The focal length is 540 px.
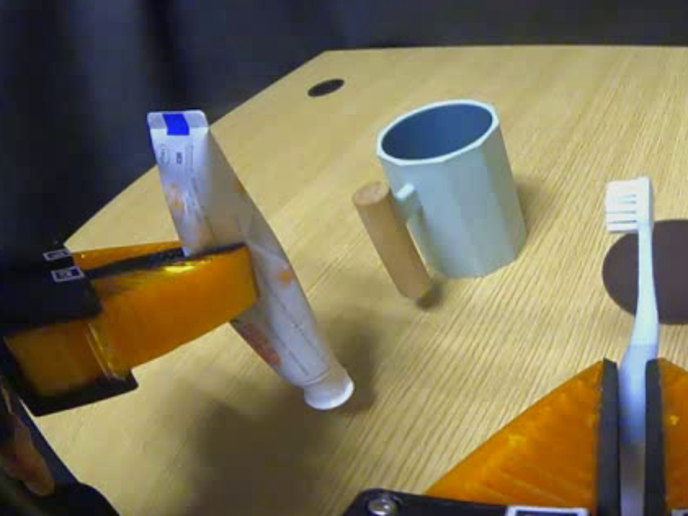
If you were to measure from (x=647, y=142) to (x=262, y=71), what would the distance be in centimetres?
59.9

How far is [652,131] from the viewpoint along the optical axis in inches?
13.26

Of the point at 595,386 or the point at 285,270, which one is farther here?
the point at 285,270

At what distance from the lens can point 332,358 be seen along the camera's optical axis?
0.245m

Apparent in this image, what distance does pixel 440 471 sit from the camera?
0.746 ft

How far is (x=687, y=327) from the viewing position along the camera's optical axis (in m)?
0.216

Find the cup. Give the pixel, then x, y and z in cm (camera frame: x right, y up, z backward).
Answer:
(451, 188), at (5.6, 4.0, -26.3)

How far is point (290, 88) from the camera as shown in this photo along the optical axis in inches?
26.22

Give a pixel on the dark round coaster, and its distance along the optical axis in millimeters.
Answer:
[680, 270], 240 millimeters

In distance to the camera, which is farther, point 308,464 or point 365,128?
point 365,128

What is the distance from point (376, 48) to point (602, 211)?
0.529 metres

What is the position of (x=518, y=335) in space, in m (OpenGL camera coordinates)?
(0.087, -0.047, -0.263)

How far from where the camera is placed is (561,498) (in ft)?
0.279

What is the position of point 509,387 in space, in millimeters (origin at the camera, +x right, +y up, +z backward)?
(73, -73, -244)

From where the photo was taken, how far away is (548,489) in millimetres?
89

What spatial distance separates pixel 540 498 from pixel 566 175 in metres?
0.306

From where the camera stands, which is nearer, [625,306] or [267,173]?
[625,306]

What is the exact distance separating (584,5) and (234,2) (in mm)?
501

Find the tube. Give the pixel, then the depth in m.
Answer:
(281, 317), 0.222 m

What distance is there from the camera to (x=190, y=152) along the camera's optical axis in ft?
0.581
